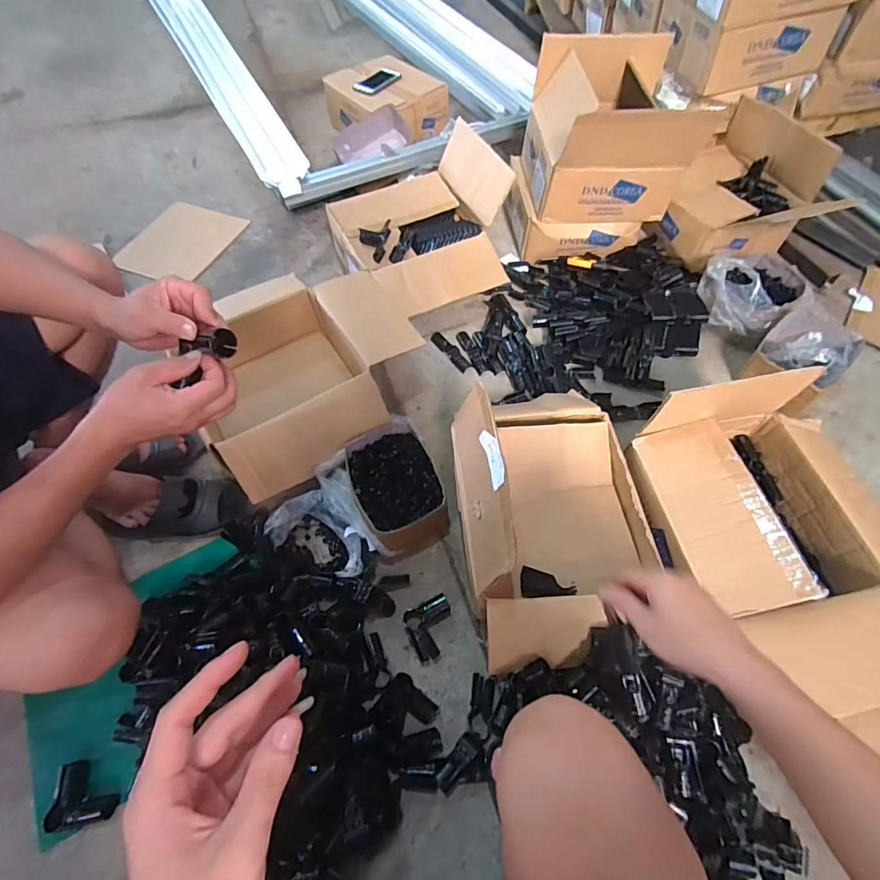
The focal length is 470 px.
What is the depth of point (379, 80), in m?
1.468
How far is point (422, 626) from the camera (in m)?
0.763
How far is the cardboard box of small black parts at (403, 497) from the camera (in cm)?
88.7
